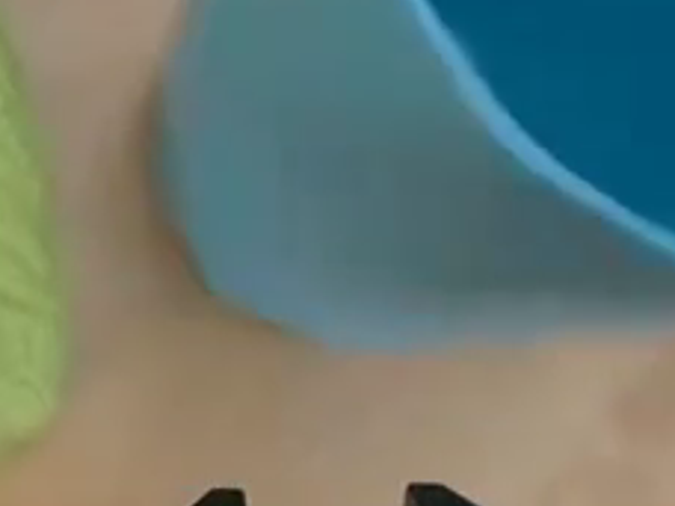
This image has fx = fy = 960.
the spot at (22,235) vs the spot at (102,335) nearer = spot at (22,235)
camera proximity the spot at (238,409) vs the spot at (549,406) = spot at (238,409)
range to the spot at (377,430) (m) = 0.176
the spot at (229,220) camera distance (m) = 0.146
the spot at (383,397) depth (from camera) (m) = 0.177
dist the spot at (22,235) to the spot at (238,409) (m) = 0.053
